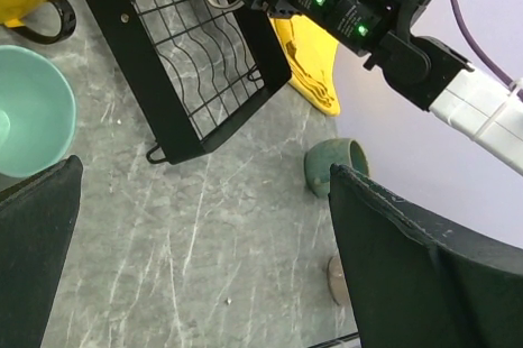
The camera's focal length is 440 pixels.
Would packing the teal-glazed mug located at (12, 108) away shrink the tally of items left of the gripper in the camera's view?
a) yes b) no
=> a)
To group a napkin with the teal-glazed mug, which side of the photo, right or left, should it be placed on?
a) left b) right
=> a)
